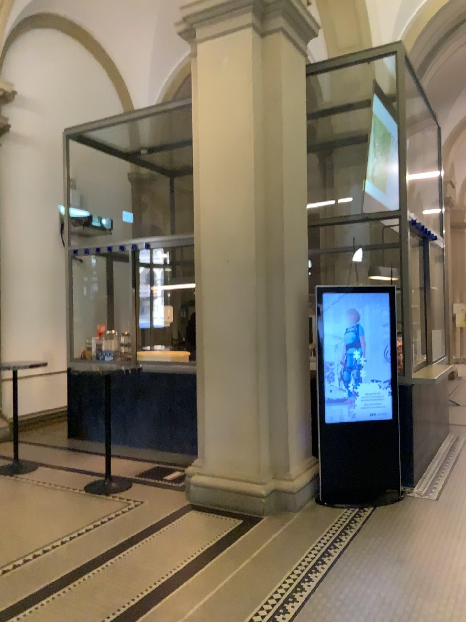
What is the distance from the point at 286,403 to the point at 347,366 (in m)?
0.63

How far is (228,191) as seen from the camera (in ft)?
14.4

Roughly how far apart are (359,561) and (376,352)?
180 centimetres

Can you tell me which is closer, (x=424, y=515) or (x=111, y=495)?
(x=424, y=515)

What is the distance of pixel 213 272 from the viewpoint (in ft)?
14.6

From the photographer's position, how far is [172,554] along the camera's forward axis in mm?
3459

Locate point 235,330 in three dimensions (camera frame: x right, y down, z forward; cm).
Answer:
(3, 22, 433)

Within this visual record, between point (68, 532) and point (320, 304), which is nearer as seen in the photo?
point (68, 532)

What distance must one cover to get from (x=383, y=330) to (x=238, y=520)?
6.59 ft

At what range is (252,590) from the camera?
2.99 m

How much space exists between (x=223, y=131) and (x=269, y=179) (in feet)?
1.94

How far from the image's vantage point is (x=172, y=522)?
3.97 metres

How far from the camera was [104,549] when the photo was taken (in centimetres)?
353

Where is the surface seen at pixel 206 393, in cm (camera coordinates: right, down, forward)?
(-22, 78, 451)

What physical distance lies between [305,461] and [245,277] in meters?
1.75

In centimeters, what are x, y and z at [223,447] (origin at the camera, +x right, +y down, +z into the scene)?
(-7, 121, 441)

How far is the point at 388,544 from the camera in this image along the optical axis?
3.54 metres

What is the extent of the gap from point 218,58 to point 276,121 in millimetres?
763

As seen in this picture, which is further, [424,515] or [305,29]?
[305,29]

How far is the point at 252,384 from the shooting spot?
4.33m

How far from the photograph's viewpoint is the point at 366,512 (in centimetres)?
411
